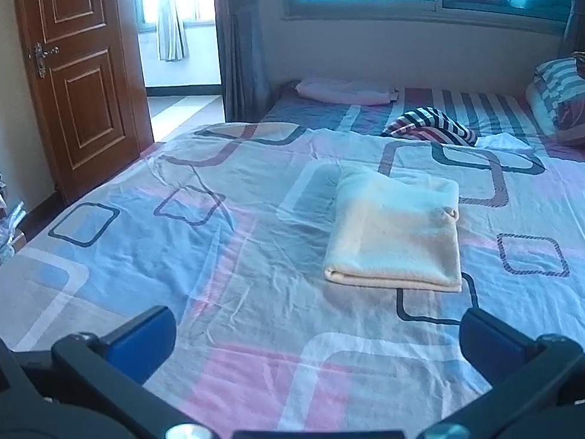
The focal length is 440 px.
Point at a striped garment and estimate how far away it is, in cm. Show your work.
Position in the image: (426, 122)
Endpoints: (394, 120), (471, 129)
Apparent size = sqrt((471 - 394)^2 + (129 - 120)^2) = 78 px
Actual size: about 27.5 cm
Depth = focal length * actual size / apparent size = 440 * 27.5 / 78 = 155.1 cm
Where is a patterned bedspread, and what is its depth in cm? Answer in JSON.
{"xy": [214, 229], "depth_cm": 67.5}
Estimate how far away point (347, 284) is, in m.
0.570
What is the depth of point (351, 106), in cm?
207.6
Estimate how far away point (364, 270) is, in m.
0.563
